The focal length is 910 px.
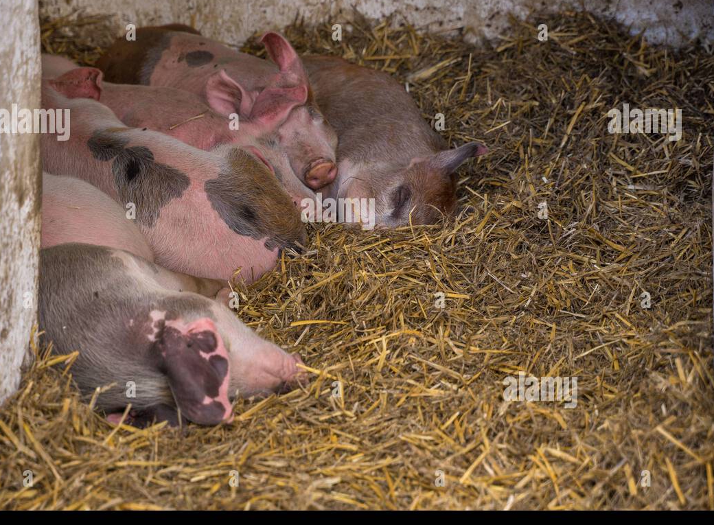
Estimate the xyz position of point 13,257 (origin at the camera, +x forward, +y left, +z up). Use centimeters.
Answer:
(257, 98, 1)

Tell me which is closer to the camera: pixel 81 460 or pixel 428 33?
pixel 81 460

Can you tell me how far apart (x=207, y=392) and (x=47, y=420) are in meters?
0.46

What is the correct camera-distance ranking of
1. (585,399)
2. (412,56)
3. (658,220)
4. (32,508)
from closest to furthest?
(32,508) < (585,399) < (658,220) < (412,56)

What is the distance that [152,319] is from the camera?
2.74m

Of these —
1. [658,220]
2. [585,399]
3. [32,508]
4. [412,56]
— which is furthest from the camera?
[412,56]

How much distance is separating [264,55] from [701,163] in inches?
97.5

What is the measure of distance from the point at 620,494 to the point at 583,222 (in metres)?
1.62

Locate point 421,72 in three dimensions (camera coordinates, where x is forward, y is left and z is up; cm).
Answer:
(491, -35, 103)

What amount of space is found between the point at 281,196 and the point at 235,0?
205 cm

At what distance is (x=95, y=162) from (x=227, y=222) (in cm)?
58

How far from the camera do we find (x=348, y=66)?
4800mm

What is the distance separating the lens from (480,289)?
344 centimetres

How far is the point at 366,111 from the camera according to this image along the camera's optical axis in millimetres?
4472

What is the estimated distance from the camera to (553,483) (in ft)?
8.10

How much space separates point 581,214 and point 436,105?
3.83ft

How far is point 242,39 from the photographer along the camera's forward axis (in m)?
5.26

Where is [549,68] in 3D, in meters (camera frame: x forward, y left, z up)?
(4.70, -0.99, 1.00)

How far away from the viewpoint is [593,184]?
4.03m

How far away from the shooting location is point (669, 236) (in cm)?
361

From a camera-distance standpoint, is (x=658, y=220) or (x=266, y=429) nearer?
(x=266, y=429)

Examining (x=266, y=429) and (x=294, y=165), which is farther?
(x=294, y=165)

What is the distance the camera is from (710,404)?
2.63 meters
